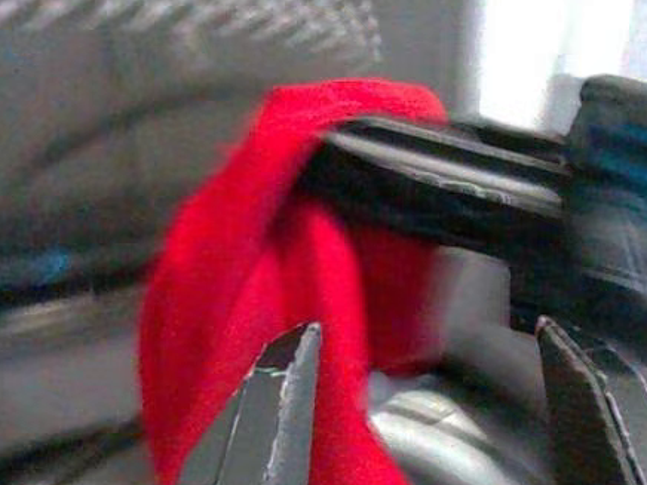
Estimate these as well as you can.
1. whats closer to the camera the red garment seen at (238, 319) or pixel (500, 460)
the red garment seen at (238, 319)
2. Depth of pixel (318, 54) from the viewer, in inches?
14.4 in
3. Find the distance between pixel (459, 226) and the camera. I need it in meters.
0.115 m
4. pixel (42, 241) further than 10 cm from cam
yes
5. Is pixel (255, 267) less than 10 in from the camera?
yes
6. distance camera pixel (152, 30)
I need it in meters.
0.312 m
